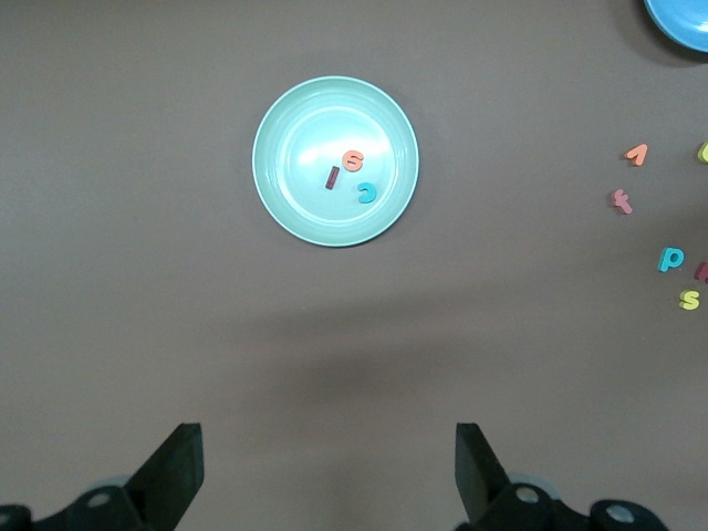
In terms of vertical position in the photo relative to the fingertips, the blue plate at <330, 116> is further up.
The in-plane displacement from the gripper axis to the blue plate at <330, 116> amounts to 2.3 centimeters left and 21.5 centimeters up.
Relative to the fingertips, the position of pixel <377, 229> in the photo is higher.
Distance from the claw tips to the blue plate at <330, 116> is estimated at 43.0 centimeters.
